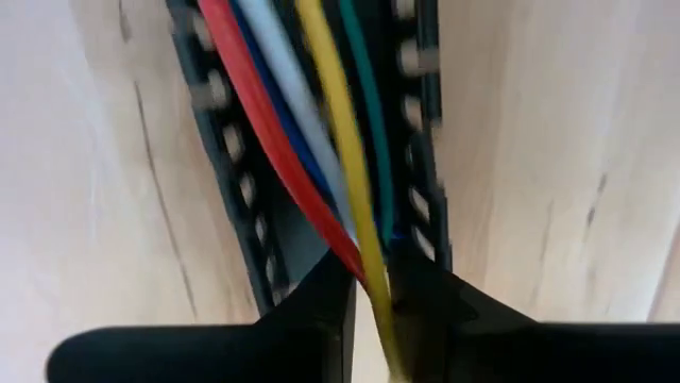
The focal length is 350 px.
1. What is the distance between the camera and the point at (248, 178)?
About 10.8 centimetres.
2. What is the distance between the camera and the point at (495, 38)?
About 11.1 centimetres.
3. What is the distance between the camera and the point at (624, 266)?
About 15.4 centimetres.
